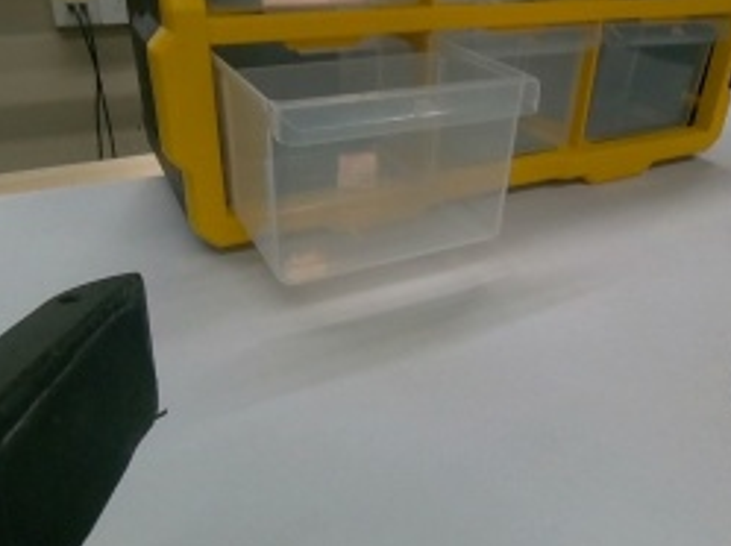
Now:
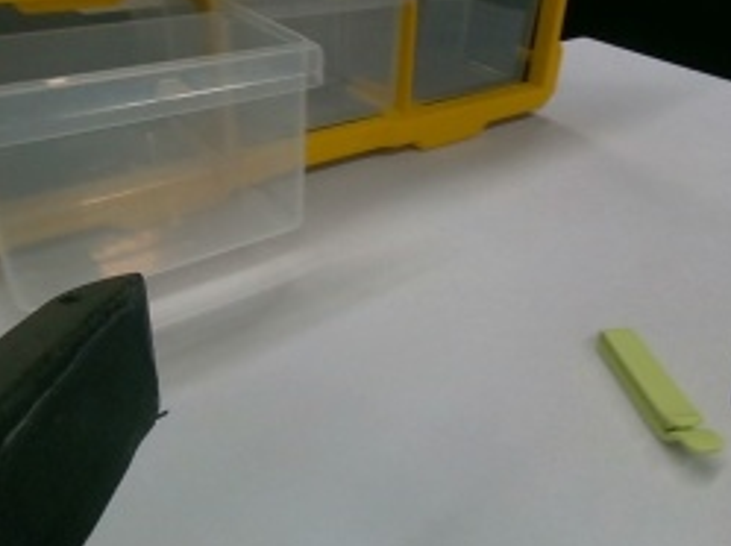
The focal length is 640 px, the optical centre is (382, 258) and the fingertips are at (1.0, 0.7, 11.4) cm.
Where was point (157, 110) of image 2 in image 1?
[410, 124]
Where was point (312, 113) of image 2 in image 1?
[517, 138]
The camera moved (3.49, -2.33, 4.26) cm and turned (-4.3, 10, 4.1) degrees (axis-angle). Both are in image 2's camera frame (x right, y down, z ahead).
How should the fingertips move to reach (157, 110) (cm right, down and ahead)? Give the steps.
Same point in image 1: (410, 124)
Lens distortion: small
With the camera's turn undone = (410, 124) rotated by (4.3, -10, -4.1) degrees = (286, 74)
Shift in x = 286 - 157 = 129 px
Pixels from centre = 286 - 382 = -96 px
Depth = (focal length × move right - pixels from centre × move ahead) / shift = (640 × 3.49 - (-96) × 4.26) / 129 = (2233.6 - (-408.96)) / 129 = 2642.56 / 129 = 20.5 cm
Right of the camera = (x - centre x) × depth / focal length = (157 - 382) × 20.5 / 640 = -7.2 cm
Down from the camera = (y - centre y) × depth / focal length = (110 - 258) × 20.5 / 640 = -4.7 cm
Offset = (right, down, depth) - fingertips = (-7.2, -4.7, 20.5) - (1.0, 0.7, 11.4) = (-8.2, -5.4, 9.1) cm
Between the fingers? no
